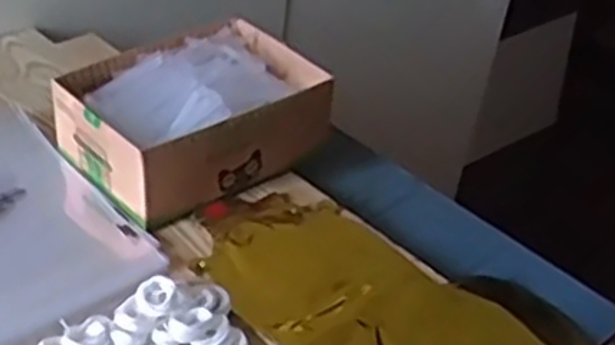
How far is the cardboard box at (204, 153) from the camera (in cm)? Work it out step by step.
Edges: (75, 167), (328, 72)
Real size ≈ 20.8 cm
Apparent size = √((328 - 75)² + (167 - 72)²) = 270 px
Focal length ≈ 880 px
Depth = focal length × real size / apparent size = 880 × 20.8 / 270 = 67.8 cm
